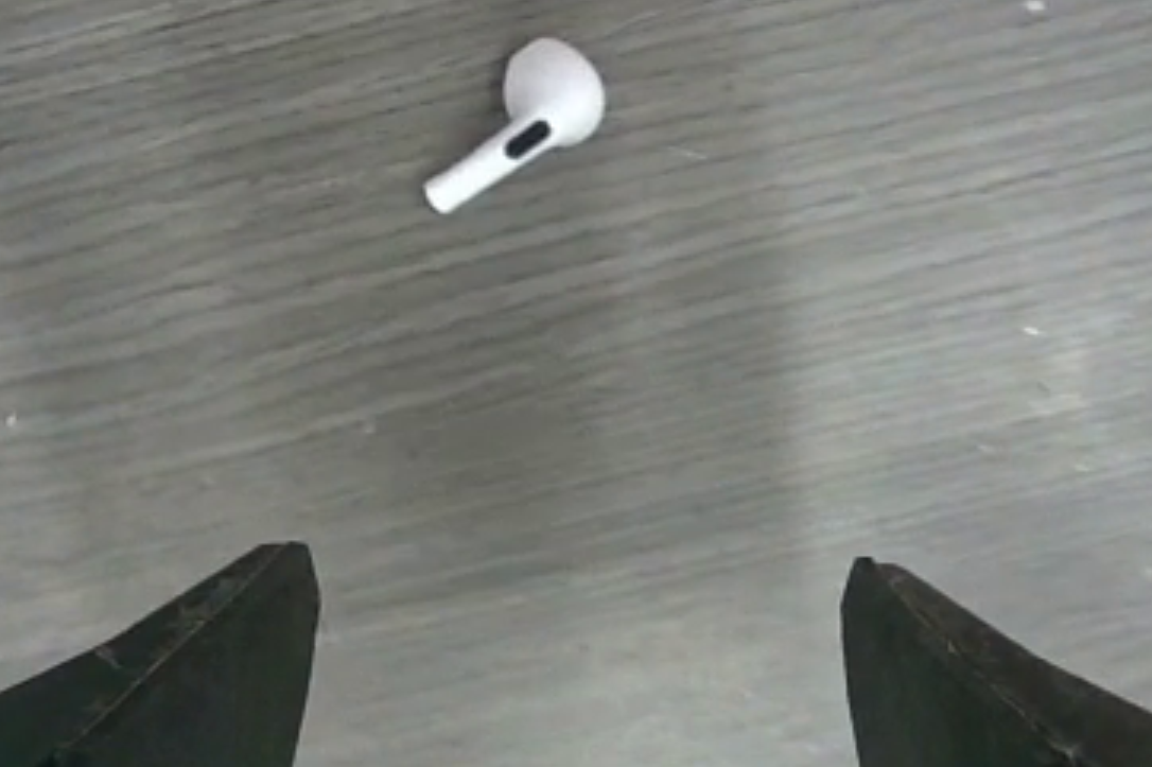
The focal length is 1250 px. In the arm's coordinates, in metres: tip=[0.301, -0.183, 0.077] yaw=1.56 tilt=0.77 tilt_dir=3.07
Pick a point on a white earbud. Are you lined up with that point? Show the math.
White earbud: pixel (552, 93)
Spot straight below the gripper: (554, 492)
Error right in the picture ≈ -0.002 m
Error up in the picture ≈ 0.063 m
Picture right, in the arm's axes = (cos(yaw), sin(yaw)) = (cos(1.56), sin(1.56)) = (0.011, 1.000)
Picture up, in the arm's axes = (-sin(yaw), cos(yaw)) = (-1.000, 0.011)
Move = error right × picture right + error up × picture up = -0.002 × (0.011, 1.000) + 0.063 × (-1.000, 0.011) = (-0.063, -0.001) m
Target = tip + move = (0.301, -0.183) + (-0.063, -0.001) = (0.238, -0.184) m
Length of the move = √((-0.063)² + (-0.001)²) = 0.063 m
Lined up (within 0.02 m)? 0.063 ≥ 0.02, so no
